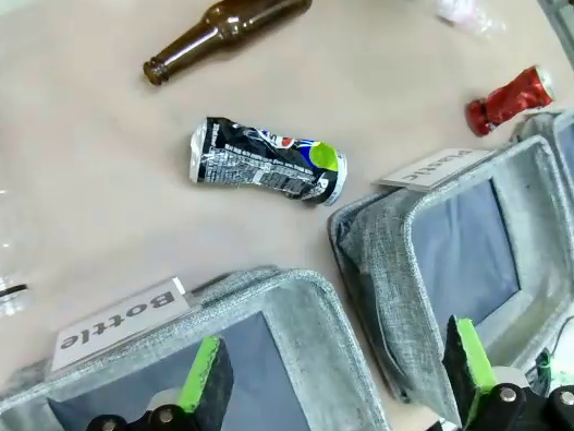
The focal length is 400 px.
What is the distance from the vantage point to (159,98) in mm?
347

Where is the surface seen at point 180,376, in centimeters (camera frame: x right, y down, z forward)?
(-9.1, 13.8, 31.0)

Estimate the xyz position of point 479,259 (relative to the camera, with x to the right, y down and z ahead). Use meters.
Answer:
(0.240, 0.052, 0.450)

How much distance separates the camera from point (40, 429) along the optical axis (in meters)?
0.240

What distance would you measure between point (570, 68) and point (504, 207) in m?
0.494

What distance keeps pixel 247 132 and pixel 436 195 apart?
162 millimetres

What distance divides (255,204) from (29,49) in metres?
0.276

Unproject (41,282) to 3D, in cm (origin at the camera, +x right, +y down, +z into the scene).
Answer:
(-20.7, 5.5, 28.6)

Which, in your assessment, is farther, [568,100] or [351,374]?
[568,100]

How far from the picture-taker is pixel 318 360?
0.346 metres

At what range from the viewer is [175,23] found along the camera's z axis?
1.195ft

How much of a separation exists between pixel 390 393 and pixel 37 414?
34.8 centimetres

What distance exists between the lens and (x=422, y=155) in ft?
1.474

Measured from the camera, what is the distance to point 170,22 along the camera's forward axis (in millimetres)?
362

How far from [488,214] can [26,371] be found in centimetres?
53.3

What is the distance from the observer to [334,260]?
0.386 meters

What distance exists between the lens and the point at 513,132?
52.6cm

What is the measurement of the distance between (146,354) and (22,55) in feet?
1.012

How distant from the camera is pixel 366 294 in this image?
343 millimetres

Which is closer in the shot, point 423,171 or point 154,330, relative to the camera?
point 154,330

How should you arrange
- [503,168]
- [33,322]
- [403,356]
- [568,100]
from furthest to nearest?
[568,100], [503,168], [403,356], [33,322]

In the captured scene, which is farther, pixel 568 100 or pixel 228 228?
pixel 568 100

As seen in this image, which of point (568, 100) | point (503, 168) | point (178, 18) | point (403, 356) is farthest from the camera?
point (568, 100)
